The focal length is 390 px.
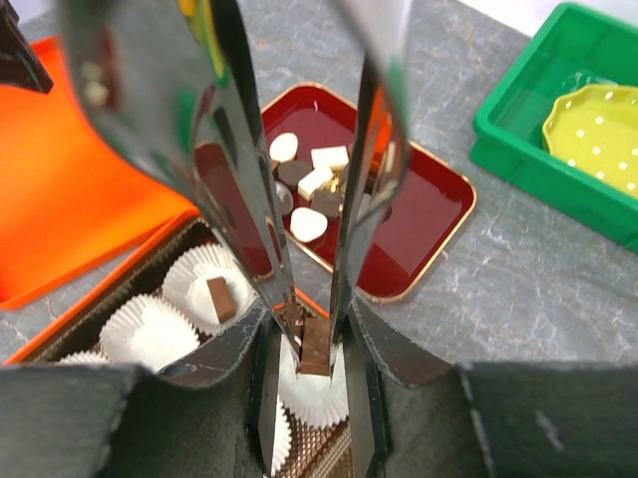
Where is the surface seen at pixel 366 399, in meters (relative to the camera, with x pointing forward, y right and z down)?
(0.075, 0.009, 0.031)

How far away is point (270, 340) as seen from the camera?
0.332 feet

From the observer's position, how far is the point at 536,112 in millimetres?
460

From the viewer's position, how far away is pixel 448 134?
1.451 ft

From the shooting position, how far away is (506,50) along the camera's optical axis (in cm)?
50.8

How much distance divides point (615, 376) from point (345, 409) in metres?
0.27

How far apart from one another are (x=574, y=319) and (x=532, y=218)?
10.5 cm

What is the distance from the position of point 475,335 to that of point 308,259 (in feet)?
0.54

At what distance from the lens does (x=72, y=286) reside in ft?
1.16

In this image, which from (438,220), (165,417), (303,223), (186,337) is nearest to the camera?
(165,417)

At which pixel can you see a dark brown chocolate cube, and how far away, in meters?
(315,344), 0.129 meters

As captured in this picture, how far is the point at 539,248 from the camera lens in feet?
1.25

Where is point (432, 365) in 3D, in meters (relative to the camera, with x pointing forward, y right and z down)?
(0.076, 0.023, 0.025)

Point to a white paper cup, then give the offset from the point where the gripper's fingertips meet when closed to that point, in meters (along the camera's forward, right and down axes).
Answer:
(321, 396), offset (0.139, 0.005, 0.096)

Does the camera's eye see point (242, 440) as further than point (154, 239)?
No

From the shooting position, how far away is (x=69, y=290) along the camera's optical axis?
351 mm

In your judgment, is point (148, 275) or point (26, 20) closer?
point (148, 275)

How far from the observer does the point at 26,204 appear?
389 millimetres

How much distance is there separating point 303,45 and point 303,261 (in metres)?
0.30
